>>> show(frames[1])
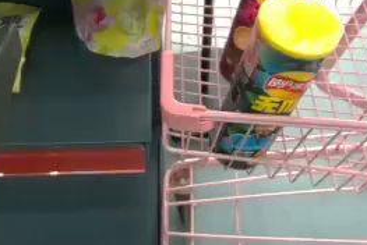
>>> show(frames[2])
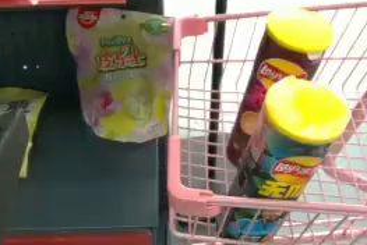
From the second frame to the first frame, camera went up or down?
Down
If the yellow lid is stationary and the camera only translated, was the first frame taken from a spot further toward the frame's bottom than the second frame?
Yes
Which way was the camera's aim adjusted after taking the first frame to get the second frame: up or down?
Up
